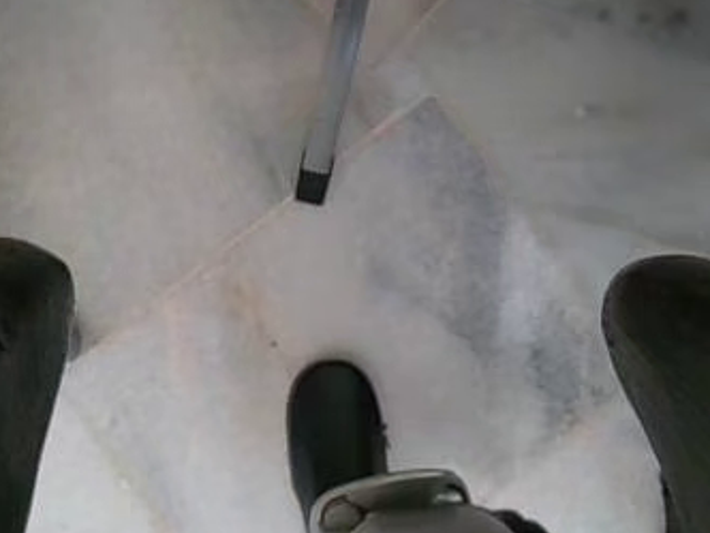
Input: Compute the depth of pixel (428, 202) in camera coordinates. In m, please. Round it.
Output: 0.65
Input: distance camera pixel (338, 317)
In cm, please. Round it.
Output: 64
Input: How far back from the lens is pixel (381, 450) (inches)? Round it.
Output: 25
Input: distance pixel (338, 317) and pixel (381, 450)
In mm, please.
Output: 99
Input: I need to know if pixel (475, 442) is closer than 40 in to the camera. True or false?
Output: True
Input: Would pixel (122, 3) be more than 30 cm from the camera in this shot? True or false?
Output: True
